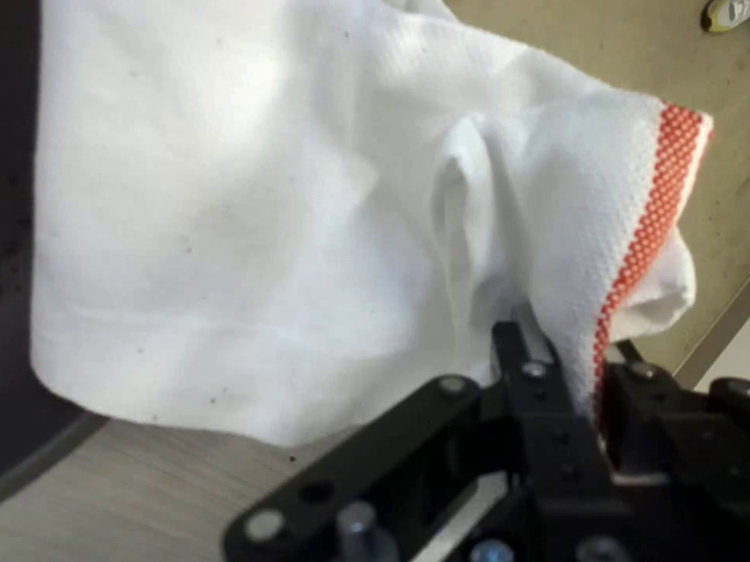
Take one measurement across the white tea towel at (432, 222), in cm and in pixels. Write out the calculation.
Actual size ~ 16.9 cm
Endpoints: (35, 222), (675, 222)
Size in pixels = 675 - 35 = 640 px
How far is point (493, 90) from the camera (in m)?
0.159
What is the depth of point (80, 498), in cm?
23.4
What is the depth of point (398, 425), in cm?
10.6
